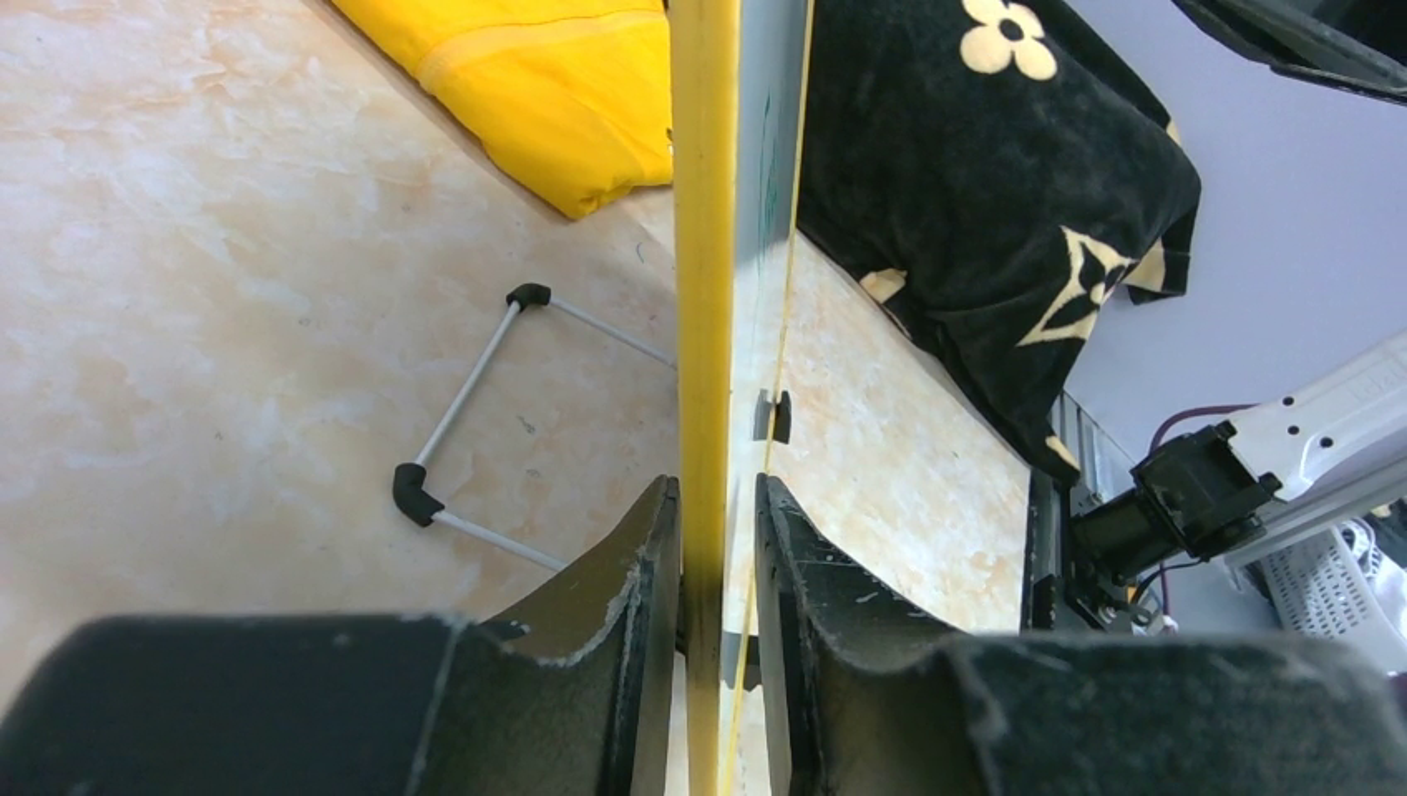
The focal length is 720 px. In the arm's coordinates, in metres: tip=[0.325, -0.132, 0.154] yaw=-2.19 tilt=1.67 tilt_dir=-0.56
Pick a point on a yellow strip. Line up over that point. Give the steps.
Yellow strip: pixel (701, 166)
Spot straight below the gripper: (475, 733)
Error right in the image ~ -0.043 m (measured in the arm's xy plane; from this camera angle, the point appears right of the landing spot)
Error up in the image ~ -0.017 m (measured in the arm's xy plane; from this camera angle, the point appears above the landing spot)
Image right, in the arm's axes = (cos(yaw), sin(yaw)) = (cos(-2.19), sin(-2.19)) = (-0.580, -0.814)
Image up, in the arm's axes = (-sin(yaw), cos(yaw)) = (0.814, -0.580)
Move = error right * image right + error up * image up = -0.043 * (-0.580, -0.814) + (-0.017) * (0.814, -0.580) = (0.011, 0.045) m
Target = tip + move = (0.325, -0.132) + (0.011, 0.045) = (0.336, -0.087) m
Length of the move = sqrt(0.011**2 + 0.045**2) = 0.046 m
Lined up already (within 0.02 m)? 0.046 >= 0.02, so no
